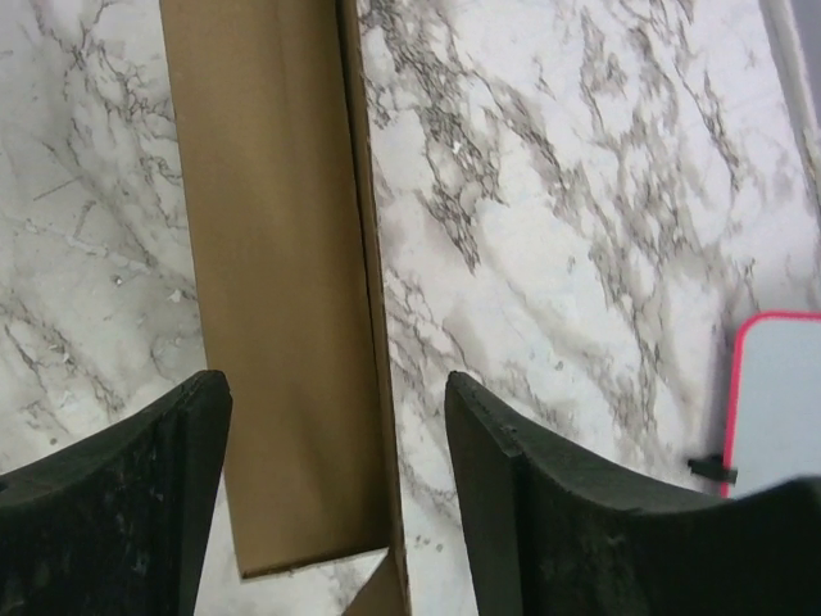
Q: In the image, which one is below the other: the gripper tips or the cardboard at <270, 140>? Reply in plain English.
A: In the image, the gripper tips are below the cardboard at <270, 140>.
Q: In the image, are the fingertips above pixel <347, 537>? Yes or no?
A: Yes.
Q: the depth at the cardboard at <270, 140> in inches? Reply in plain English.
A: Judging by eye, the cardboard at <270, 140> is 7.6 in from the camera.
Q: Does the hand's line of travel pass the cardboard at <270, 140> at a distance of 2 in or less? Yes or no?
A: yes
